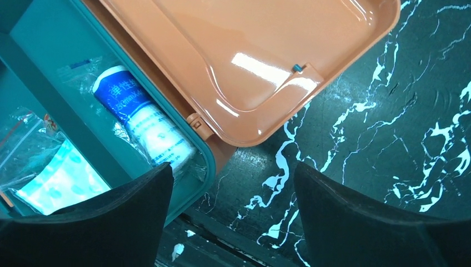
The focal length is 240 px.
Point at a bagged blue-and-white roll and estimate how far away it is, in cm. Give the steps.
Position in the image: (120, 93)
Endpoints: (103, 73), (184, 164)
Span in pixels = sqrt((184 - 103)^2 + (164 - 73)^2) = 122 px
Real span: about 8.3 cm
Depth = focal length * real span / span in pixels = 240 * 8.3 / 122 = 16.3 cm
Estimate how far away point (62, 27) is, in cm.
19.4
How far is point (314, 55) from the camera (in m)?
0.187
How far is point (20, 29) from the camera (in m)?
0.200
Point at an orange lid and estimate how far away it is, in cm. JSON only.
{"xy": [249, 55], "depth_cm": 19.1}
